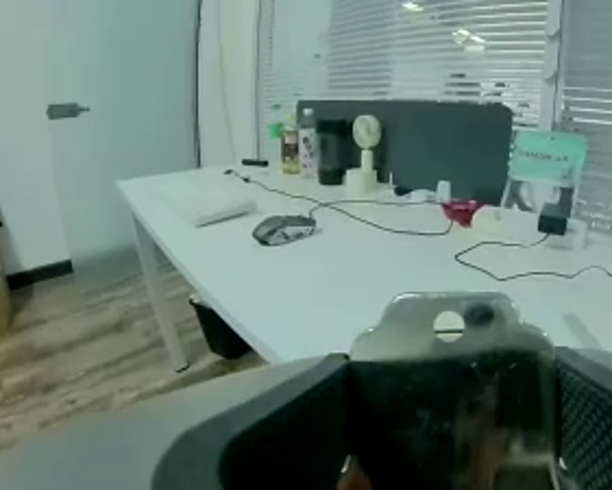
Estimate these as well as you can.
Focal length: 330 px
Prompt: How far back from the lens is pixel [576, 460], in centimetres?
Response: 6.9 cm

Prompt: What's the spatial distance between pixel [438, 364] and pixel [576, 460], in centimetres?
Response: 5.4 cm

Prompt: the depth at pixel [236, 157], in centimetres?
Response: 186.9 cm

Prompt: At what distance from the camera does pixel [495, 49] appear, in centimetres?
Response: 57.5 cm

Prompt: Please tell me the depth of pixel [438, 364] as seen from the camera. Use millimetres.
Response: 93 mm

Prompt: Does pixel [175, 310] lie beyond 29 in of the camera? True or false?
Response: true

